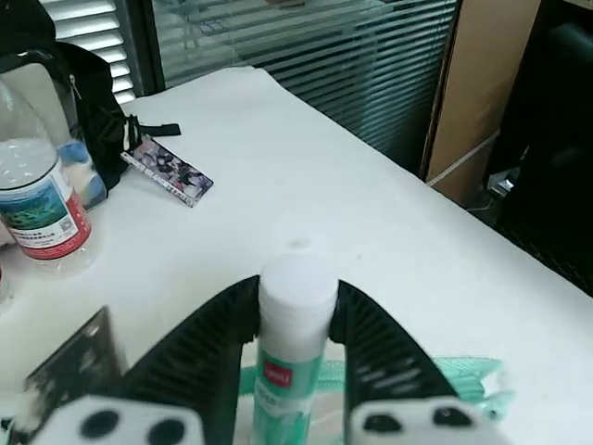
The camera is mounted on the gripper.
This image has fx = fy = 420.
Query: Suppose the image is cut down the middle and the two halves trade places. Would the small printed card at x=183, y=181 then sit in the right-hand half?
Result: yes
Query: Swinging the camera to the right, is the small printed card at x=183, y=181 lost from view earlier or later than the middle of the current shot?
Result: earlier
